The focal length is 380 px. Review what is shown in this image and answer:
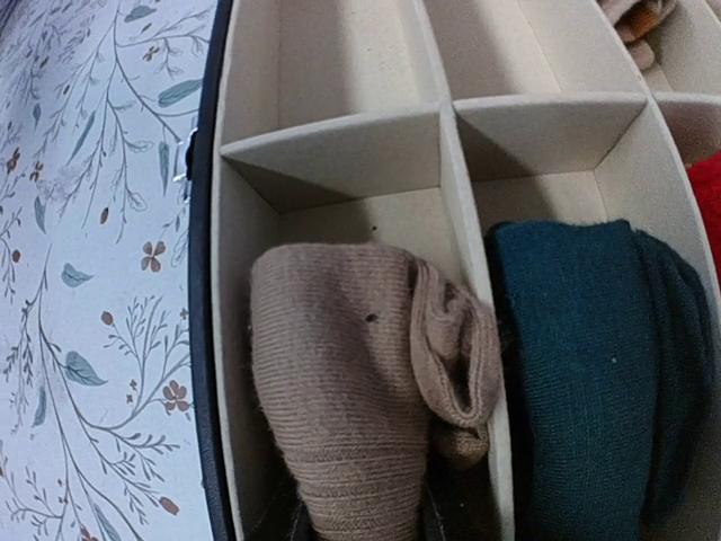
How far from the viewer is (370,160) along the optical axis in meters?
0.099

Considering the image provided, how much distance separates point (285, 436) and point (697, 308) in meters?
0.095

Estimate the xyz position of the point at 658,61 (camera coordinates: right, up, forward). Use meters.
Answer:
(0.117, 0.082, 0.106)

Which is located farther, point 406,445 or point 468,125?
point 468,125

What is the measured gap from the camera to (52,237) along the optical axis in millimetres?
158

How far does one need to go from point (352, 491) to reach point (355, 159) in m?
0.077

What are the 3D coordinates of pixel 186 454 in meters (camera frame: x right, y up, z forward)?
(-0.067, -0.070, 0.123)

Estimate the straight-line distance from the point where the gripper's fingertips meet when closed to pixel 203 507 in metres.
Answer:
0.077

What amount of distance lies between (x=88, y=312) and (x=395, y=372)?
15.0cm

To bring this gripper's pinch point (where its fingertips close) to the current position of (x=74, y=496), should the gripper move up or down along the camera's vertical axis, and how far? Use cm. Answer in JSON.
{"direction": "down", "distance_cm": 5.8}

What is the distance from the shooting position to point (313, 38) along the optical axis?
14.3 centimetres

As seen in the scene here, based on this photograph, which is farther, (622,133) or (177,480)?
(177,480)

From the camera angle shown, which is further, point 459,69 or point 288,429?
point 459,69

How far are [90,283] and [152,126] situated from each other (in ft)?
0.263

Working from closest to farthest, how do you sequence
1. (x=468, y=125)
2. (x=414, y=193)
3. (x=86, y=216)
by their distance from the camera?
1. (x=468, y=125)
2. (x=414, y=193)
3. (x=86, y=216)

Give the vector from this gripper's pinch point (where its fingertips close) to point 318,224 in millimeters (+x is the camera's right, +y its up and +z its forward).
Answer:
(-15, 66, 26)

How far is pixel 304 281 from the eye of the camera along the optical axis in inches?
2.89

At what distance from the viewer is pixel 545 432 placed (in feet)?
0.218

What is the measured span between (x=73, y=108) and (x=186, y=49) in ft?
0.292

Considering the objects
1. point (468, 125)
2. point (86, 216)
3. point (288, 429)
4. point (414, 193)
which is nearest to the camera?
point (288, 429)

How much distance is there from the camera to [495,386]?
0.065 m

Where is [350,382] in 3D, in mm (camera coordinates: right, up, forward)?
(-2, -20, 66)

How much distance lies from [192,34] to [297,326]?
19.1 centimetres

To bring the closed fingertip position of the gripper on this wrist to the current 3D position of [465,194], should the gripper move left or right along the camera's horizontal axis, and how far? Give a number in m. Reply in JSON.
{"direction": "right", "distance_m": 0.020}

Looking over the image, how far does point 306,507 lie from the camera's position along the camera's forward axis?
0.209 ft

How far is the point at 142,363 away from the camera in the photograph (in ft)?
0.438

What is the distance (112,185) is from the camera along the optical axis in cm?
15.6
